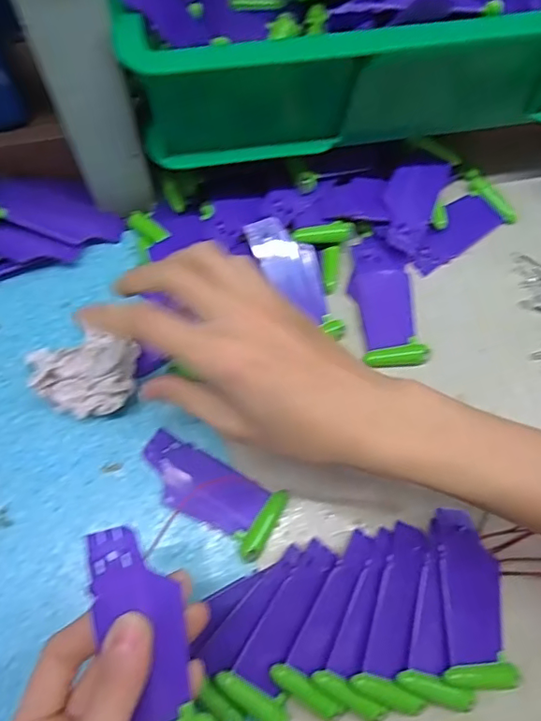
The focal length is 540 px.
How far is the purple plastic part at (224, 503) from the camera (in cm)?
31.9
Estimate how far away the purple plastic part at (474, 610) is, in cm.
30.1
